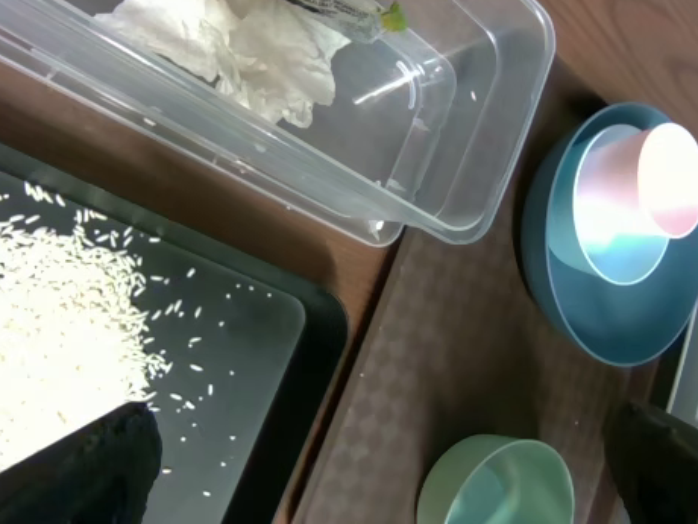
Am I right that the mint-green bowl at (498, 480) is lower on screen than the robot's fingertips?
yes
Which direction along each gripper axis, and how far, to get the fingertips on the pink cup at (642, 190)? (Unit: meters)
right: 0.168 m, then down: 0.030 m, then forward: 0.226 m
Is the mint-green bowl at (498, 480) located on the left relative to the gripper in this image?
no
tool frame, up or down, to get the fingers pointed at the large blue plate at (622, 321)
down
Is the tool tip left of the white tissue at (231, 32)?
no
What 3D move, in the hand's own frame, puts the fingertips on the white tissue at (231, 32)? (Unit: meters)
left: 0.071 m, then up: 0.063 m, then forward: 0.189 m
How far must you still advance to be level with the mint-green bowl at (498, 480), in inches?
7.4 in
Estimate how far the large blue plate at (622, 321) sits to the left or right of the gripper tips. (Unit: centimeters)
right: 20.6 cm
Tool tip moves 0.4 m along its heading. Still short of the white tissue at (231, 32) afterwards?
no
